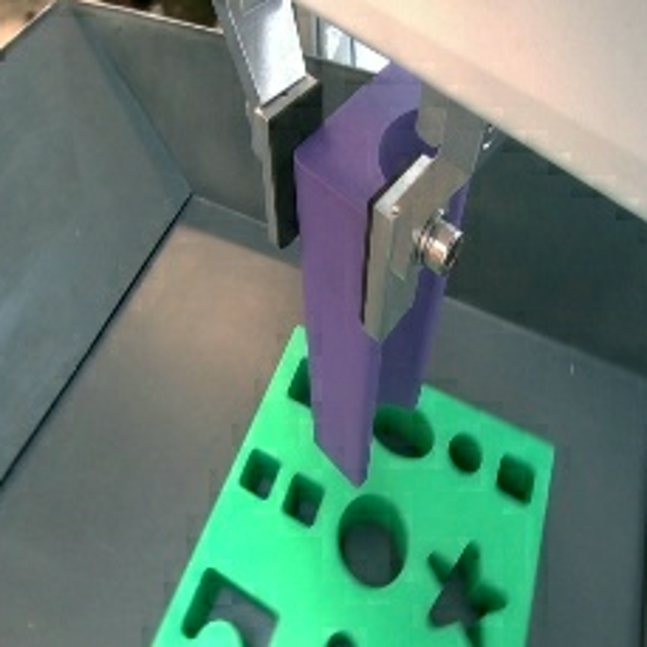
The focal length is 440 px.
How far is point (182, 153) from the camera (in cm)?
53.9
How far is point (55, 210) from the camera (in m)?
0.460
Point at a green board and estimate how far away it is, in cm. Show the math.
Location: (306, 591)
Edges: (219, 501), (523, 639)
Span in the image = sqrt((523 - 219)^2 + (639 - 501)^2) = 334 px
Physical span: about 22.7 cm
Depth = focal length * physical span / span in the image = 440 * 22.7 / 334 = 29.9 cm
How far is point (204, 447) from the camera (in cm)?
41.6
